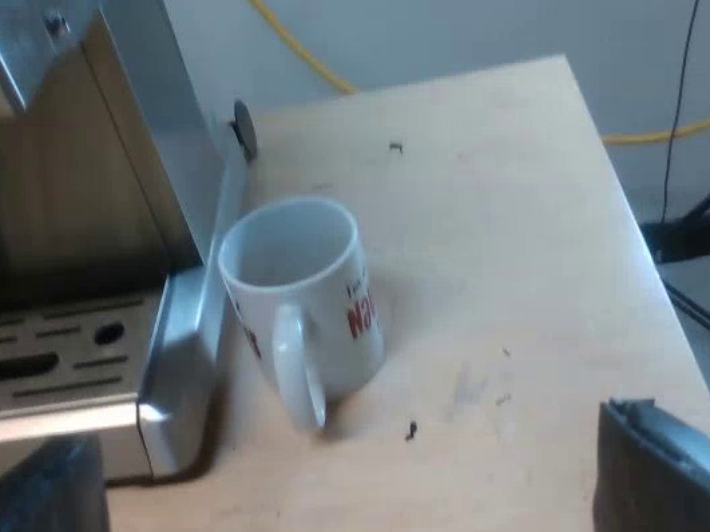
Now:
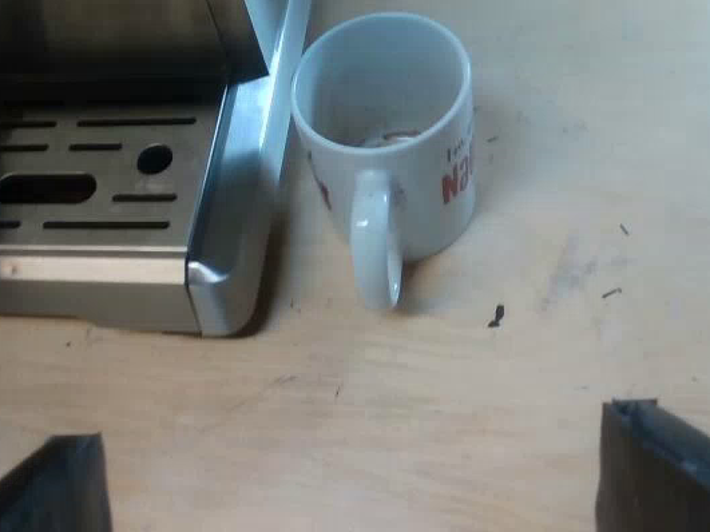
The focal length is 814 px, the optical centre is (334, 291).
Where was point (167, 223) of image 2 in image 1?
[121, 378]
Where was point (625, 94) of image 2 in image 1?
[492, 258]
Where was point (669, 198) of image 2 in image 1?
[538, 325]
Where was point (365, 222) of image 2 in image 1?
[284, 346]
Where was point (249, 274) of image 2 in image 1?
[193, 416]
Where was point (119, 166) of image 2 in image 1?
[78, 342]
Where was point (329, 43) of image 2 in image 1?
[247, 225]
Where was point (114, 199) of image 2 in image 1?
[74, 367]
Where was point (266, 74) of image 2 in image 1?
[201, 264]
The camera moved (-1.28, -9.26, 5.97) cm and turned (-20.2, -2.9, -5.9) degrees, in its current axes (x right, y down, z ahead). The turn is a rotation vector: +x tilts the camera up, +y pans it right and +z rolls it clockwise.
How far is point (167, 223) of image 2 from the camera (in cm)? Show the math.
In image 1: (121, 378)
Lens distortion: small
Corrected for the turn = (121, 378) rotated by (20.2, 2.9, 5.9) degrees = (166, 67)
Shift in y = 67 − 223 = -156 px
Pixels from centre = 67 − 291 = -224 px
Depth = (focal length × move down − pixels from centre × move ahead) ÷ shift = (814 × (-9.26) − (-224) × 5.97) ÷ (-156) = (-7537.64 − (-1337.28)) ÷ (-156) = -6200.36 ÷ (-156) = 39.7 cm
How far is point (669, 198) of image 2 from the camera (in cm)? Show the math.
In image 1: (538, 325)
Lens distortion: small
Corrected for the turn = (538, 325) rotated by (20.2, 2.9, 5.9) degrees = (604, 53)
Shift in y = 53 − 198 = -145 px
Pixels from centre = 53 − 291 = -238 px
Depth = (focal length × move down − pixels from centre × move ahead) ÷ shift = (814 × (-9.26) − (-238) × 5.97) ÷ (-145) = (-7537.64 − (-1420.86)) ÷ (-145) = -6116.78 ÷ (-145) = 42.2 cm
